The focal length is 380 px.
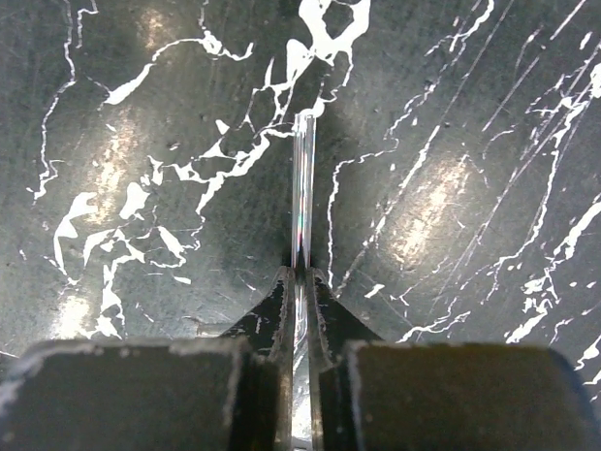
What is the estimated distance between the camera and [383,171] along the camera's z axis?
0.138m

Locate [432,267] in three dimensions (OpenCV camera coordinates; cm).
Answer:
(5.4, 1.7, 15.4)

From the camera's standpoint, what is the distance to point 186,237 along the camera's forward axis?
14.4 centimetres

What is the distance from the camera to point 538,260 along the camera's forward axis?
155mm

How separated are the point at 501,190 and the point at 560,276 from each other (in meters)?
0.052

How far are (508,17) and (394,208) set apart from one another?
0.072 m

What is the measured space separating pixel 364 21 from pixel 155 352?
4.70 inches

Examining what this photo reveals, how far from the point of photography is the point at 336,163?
136 millimetres

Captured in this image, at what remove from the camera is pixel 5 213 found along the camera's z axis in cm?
13.7

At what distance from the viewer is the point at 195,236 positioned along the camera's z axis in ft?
0.472

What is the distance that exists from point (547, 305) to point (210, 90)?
0.538 ft

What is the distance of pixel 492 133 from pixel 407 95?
0.115 feet

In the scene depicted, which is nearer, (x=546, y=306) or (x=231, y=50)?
(x=231, y=50)

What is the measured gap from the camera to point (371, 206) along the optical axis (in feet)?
0.469

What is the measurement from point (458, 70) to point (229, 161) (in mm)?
84

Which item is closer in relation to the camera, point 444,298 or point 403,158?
point 403,158

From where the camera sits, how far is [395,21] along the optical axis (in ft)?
0.394

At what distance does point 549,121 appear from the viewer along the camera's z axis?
0.134 m

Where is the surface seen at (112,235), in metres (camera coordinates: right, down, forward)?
(-0.070, 0.004, 0.142)

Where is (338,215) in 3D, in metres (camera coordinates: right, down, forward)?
(0.014, -0.004, 0.144)
